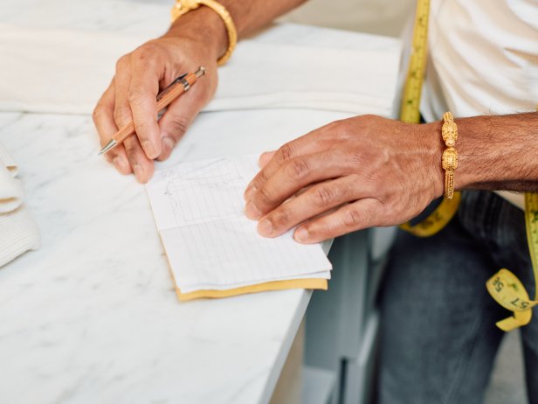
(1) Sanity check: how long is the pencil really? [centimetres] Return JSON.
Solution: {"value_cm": 10.9}
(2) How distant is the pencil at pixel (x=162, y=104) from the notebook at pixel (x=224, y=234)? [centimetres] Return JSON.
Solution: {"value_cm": 14.7}
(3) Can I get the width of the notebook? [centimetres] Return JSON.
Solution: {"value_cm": 10.5}
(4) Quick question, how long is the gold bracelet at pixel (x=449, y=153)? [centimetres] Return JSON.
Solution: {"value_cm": 6.5}
